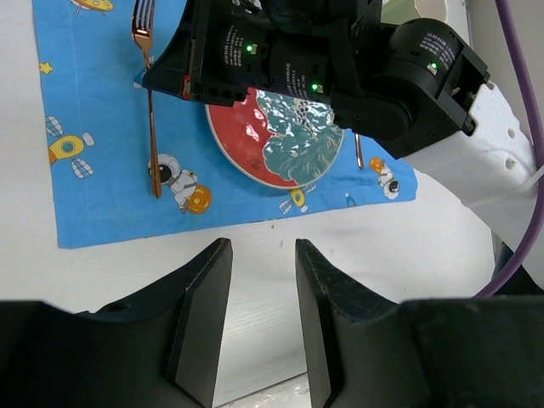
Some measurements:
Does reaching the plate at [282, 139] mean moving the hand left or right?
right
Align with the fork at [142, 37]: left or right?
left
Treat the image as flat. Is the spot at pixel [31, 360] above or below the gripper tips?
below
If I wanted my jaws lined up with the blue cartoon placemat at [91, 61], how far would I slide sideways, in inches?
left: 7.3 inches
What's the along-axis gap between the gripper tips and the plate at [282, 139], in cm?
27.7 centimeters
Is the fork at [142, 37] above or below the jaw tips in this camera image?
above
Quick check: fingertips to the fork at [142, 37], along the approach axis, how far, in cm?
27.0 centimeters
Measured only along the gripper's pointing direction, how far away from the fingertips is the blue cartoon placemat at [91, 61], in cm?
25.9 centimeters
